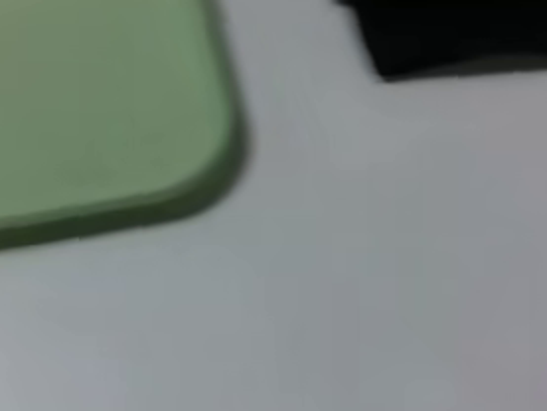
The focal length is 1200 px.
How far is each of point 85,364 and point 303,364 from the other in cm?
6.9

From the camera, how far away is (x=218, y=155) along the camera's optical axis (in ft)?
1.361

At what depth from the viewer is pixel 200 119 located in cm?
42.2

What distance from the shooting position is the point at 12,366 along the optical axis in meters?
0.376

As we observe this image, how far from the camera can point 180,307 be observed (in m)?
0.388

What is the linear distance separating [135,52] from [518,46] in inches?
5.39

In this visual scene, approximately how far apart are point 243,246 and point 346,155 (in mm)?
50

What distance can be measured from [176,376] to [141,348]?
0.049 ft

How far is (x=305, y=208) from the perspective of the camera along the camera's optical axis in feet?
1.335

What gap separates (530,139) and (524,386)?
0.092m

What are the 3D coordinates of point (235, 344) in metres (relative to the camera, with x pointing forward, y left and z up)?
(0.381, 0.012, -0.044)

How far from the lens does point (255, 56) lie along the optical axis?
43.9 centimetres

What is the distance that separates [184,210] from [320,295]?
5.5 centimetres

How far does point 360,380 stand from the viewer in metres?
0.376

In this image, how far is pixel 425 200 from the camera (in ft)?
1.342

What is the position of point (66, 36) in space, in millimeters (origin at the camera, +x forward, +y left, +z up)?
(441, 76, 62)

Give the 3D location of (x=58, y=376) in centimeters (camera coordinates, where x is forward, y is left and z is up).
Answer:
(37.5, 6.8, -5.4)

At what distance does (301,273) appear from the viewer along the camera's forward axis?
1.294ft
